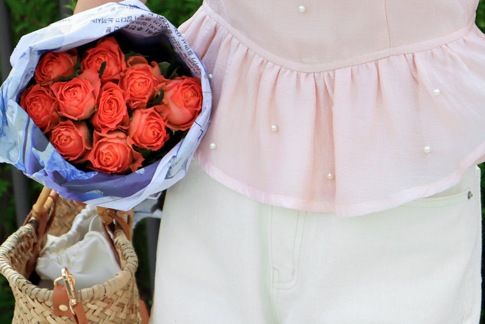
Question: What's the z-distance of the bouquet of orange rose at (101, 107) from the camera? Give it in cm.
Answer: About 114.3 cm.

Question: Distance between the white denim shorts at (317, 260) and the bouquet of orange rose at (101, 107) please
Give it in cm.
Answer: About 28.8 cm.

